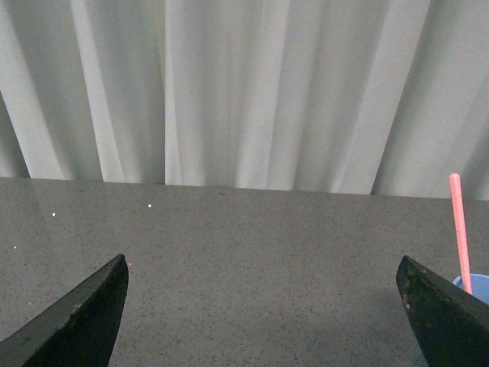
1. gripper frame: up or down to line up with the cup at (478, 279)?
Shift down.
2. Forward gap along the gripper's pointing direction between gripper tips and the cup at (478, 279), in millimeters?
174 millimeters along the approach axis.
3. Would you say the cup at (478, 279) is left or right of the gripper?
My answer: right.
